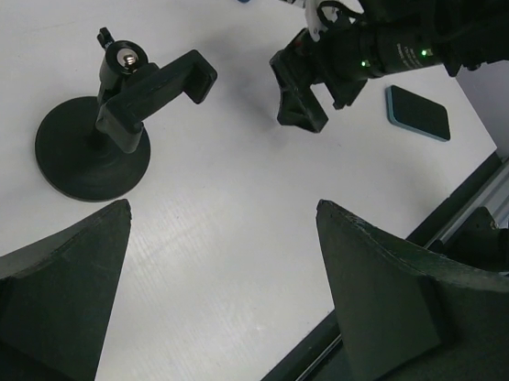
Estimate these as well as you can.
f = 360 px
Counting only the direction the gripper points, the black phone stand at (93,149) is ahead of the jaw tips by 15.7 cm.
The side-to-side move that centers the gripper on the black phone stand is 13.1 cm left.
